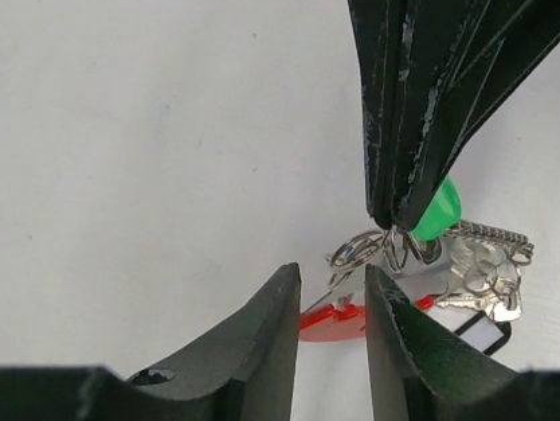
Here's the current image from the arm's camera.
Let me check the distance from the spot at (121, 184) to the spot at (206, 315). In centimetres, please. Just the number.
10.5
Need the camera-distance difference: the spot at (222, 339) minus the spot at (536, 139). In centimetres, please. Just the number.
-21.2
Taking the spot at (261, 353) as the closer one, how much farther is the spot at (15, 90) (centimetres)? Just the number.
30.9
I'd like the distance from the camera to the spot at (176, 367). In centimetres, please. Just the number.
8.0
